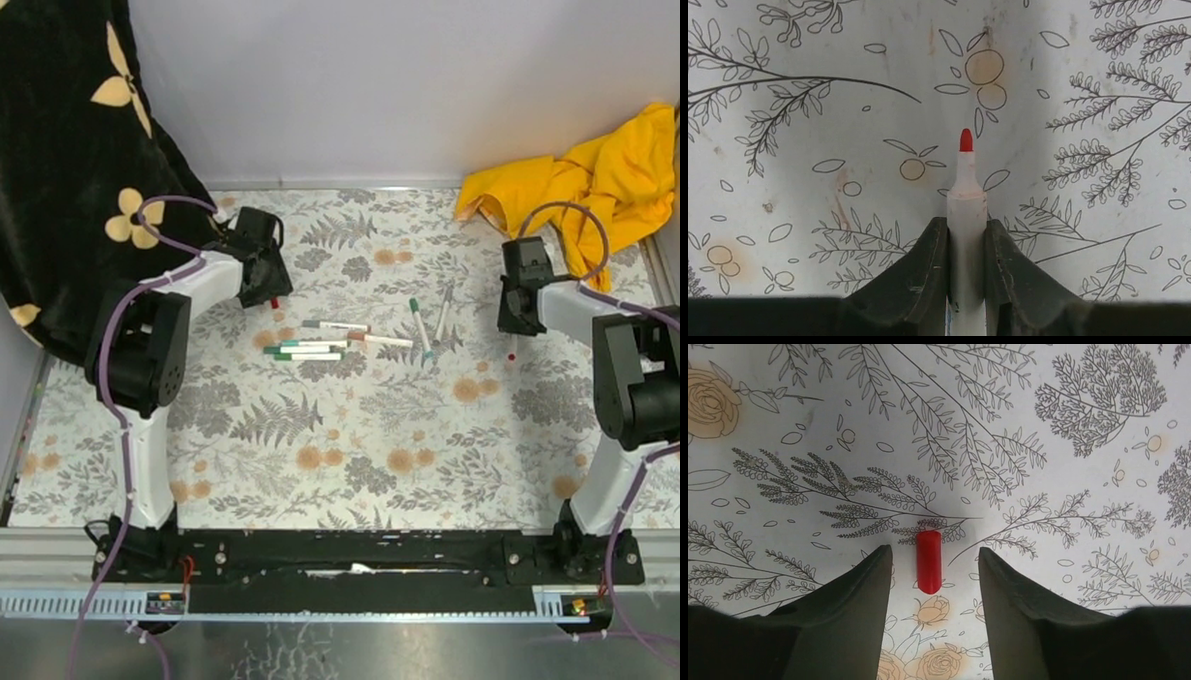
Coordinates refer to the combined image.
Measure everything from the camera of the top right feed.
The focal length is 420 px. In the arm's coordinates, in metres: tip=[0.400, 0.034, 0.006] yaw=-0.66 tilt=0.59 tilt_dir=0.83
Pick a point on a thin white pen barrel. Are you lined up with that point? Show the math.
Thin white pen barrel: at (966, 199)
Going straight down, the gripper lands at: (967, 229)
Error right in the image ≈ 0.000 m
Error up in the image ≈ 0.015 m
Image right, in the arm's axes = (cos(yaw), sin(yaw)) = (cos(-0.66), sin(-0.66)) = (0.790, -0.613)
Image up, in the arm's axes = (-sin(yaw), cos(yaw)) = (0.613, 0.790)
Move = error right * image right + error up * image up = 0.000 * (0.790, -0.613) + 0.015 * (0.613, 0.790) = (0.009, 0.012) m
Goal = tip + move = (0.400, 0.034) + (0.009, 0.012) = (0.409, 0.046) m
Length of the move = sqrt(0.009^2 + 0.012^2) = 0.015 m
Lined up (within 0.02 m)? 0.015 < 0.02, so yes
